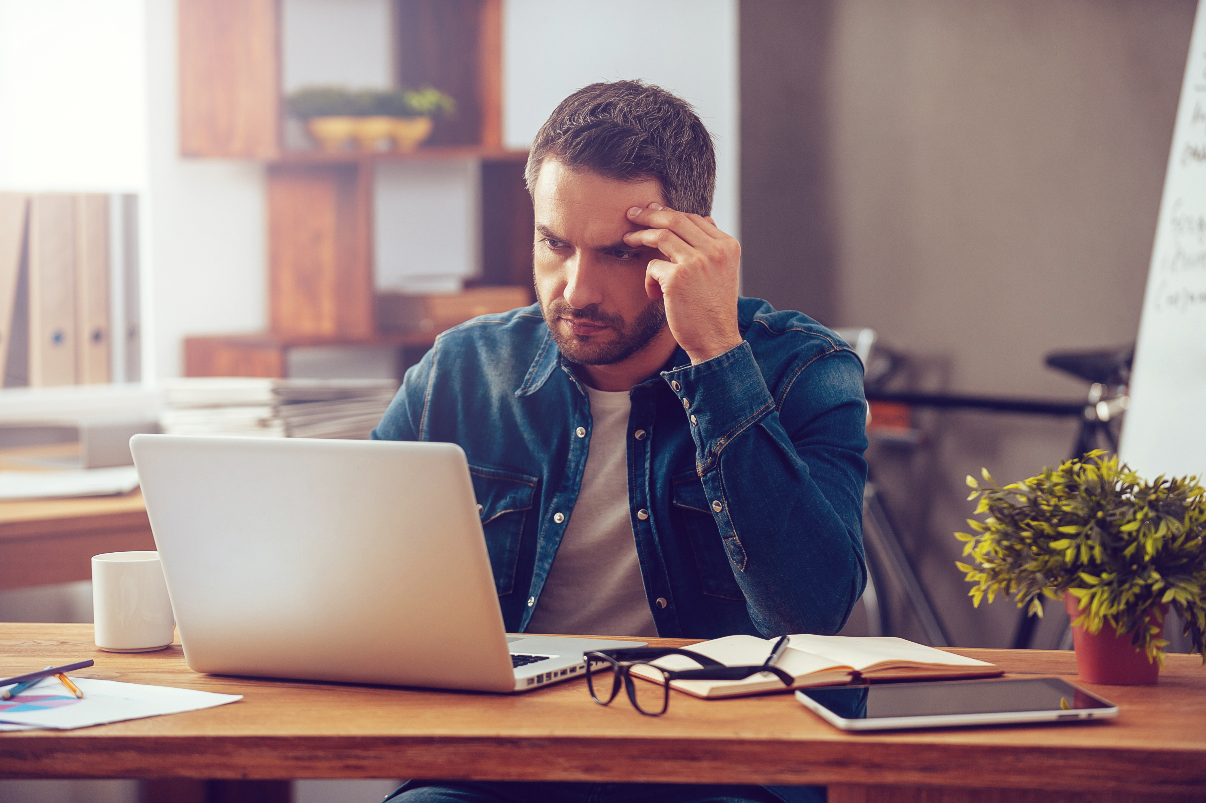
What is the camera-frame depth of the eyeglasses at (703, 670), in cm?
250.5
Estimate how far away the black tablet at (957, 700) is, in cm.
245.0
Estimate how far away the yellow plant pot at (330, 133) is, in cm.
430.0
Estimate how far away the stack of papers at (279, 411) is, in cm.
359.7
